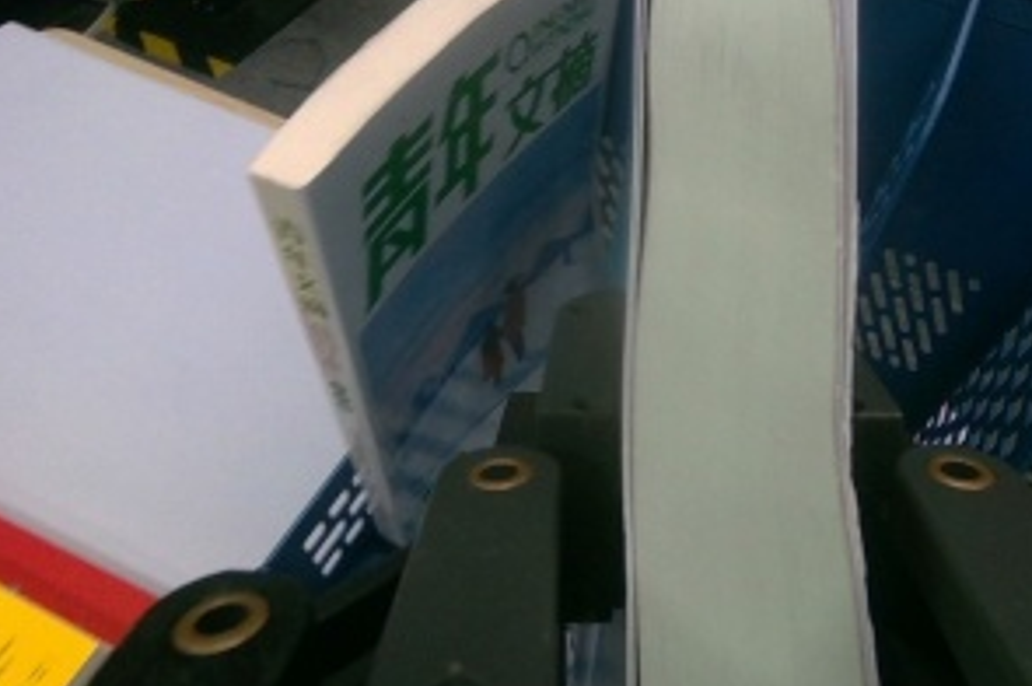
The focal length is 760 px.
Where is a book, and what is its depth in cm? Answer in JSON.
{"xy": [750, 624], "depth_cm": 6.9}
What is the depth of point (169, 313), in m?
0.47
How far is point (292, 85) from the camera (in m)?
1.55
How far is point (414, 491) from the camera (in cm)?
36.7
